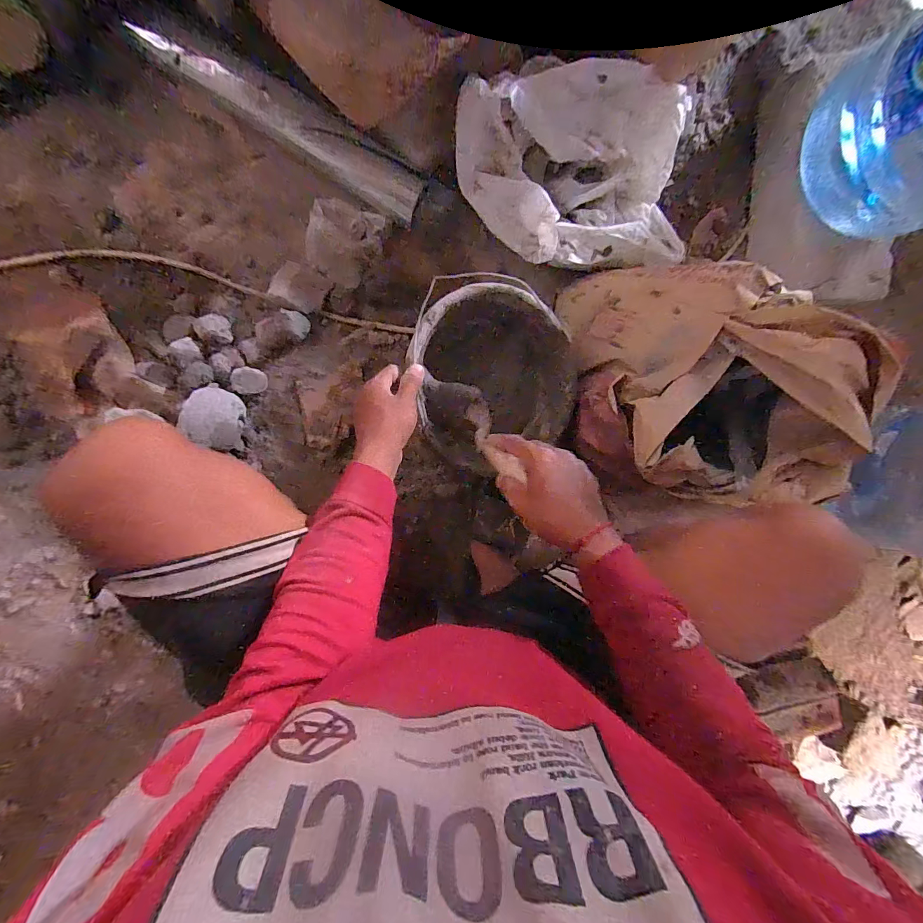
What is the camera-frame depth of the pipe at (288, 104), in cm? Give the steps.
Opposite edges: (123, 17), (415, 208)
Physical size across the view ≈ 47.8 cm
Size in the image = √((415 - 123)² + (208 - 17)²) = 349 px
Focal length ≈ 400 px
Distance = focal length × physical size / size in the image = 400 × 47.8 / 349 = 54.8 cm
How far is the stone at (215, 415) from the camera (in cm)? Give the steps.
Opposite edges: (177, 418), (246, 418)
Physical size across the view ≈ 10.5 cm
Size in the image = 246 - 177 = 69 px
Distance = focal length × physical size / size in the image = 400 × 10.5 / 69 = 60.9 cm
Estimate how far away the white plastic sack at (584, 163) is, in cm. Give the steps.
Opposite edges: (454, 157), (675, 157)
Physical size across the view ≈ 31.7 cm
Size in the image = 675 - 454 = 221 px
Distance = focal length × physical size / size in the image = 400 × 31.7 / 221 = 57.4 cm
